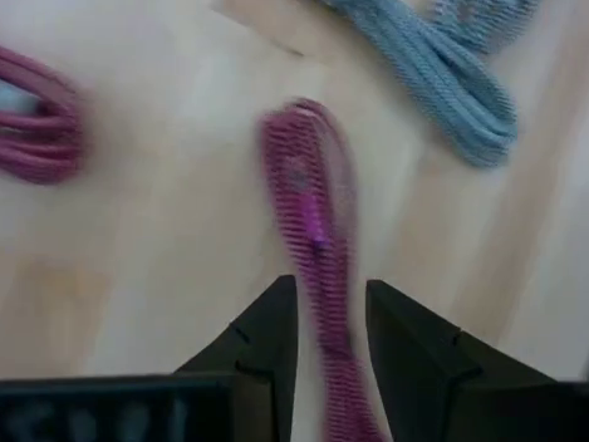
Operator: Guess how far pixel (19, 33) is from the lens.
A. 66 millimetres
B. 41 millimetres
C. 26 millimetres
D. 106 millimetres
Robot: D
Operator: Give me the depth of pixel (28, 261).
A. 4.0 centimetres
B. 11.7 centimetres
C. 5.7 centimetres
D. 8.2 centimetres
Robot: B
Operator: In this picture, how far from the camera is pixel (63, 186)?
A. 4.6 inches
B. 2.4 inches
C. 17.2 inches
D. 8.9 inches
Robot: A
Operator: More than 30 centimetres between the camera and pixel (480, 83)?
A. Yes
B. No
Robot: B
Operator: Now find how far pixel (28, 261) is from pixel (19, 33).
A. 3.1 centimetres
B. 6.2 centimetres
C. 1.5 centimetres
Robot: B
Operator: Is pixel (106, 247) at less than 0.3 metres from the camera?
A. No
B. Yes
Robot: B
